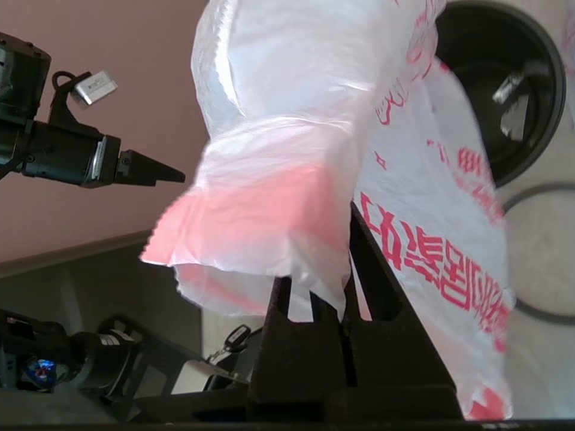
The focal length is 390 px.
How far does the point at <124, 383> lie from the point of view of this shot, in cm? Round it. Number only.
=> 67
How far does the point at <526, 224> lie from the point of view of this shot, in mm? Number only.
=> 699
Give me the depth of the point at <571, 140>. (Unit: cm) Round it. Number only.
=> 64
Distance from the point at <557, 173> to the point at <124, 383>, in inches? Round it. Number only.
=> 33
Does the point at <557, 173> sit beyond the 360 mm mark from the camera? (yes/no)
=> Yes
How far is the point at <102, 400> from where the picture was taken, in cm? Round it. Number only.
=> 67
